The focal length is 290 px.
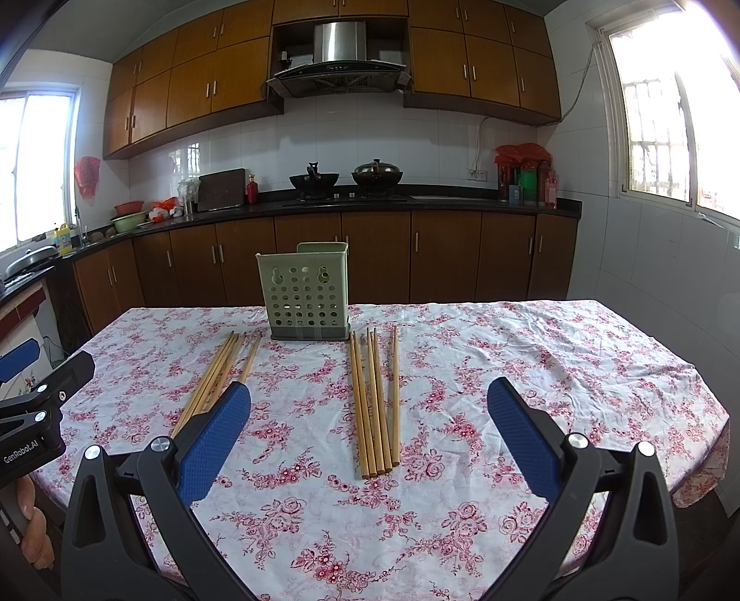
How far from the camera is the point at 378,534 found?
0.553ft

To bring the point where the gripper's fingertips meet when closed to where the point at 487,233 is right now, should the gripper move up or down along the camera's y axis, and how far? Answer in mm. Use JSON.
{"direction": "up", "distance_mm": 433}

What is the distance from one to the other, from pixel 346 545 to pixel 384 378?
0.225m

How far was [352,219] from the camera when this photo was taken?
151.7 centimetres

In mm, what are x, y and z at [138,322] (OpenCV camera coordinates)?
(-527, 51, 493)

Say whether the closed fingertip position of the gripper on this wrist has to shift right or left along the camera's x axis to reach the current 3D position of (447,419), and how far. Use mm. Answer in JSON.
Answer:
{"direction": "right", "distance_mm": 84}

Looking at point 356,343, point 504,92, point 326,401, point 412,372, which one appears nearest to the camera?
point 326,401

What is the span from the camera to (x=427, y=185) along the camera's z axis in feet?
6.509

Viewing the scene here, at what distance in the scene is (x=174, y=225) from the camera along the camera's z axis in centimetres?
148.2

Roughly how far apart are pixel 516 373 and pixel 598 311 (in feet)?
1.321

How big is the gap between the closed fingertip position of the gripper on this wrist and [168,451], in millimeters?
92

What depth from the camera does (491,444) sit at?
0.806 feet

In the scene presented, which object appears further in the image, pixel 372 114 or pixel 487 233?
pixel 372 114

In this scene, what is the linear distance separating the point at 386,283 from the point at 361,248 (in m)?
0.249

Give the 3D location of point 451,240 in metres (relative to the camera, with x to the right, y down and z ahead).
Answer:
(0.468, -0.346, 1.568)

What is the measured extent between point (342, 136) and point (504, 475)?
84.62 inches

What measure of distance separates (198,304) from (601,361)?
2.038 meters

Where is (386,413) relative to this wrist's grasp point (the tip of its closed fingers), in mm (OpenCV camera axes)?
(18, 90, 173)

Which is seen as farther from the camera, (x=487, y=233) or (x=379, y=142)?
(x=379, y=142)

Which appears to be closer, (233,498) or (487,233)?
(233,498)

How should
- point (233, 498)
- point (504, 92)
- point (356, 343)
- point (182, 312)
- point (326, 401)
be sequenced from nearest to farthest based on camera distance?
point (233, 498), point (326, 401), point (356, 343), point (182, 312), point (504, 92)

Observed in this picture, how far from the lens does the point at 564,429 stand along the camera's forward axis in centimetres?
24.1

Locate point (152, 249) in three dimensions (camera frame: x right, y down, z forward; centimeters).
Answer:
(-148.8, -35.1, 152.5)

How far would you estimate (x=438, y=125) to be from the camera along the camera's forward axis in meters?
1.810

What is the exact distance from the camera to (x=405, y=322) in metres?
0.508

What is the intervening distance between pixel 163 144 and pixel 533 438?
289.4 centimetres

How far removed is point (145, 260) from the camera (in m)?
1.554
